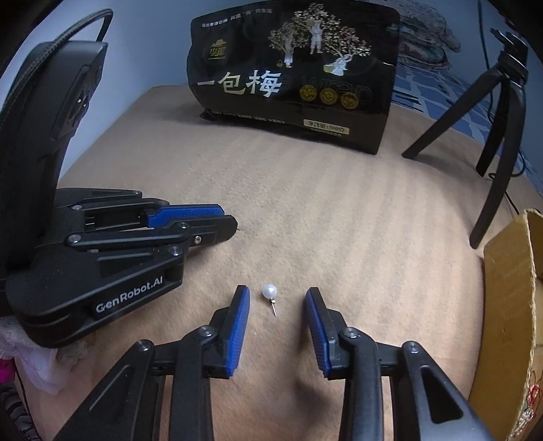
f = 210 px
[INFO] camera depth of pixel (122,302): 62 mm
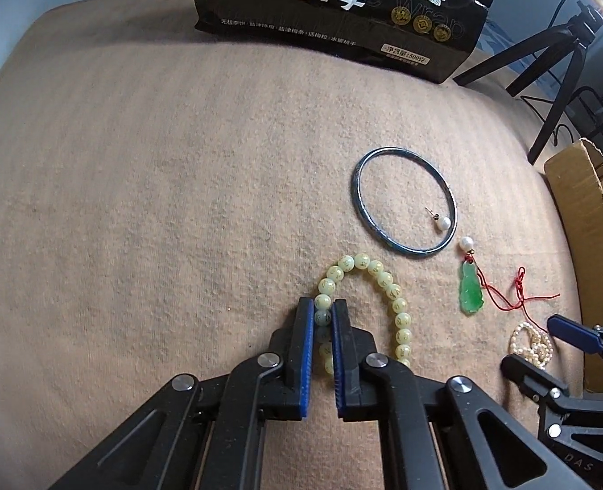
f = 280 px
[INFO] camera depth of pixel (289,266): 125 mm
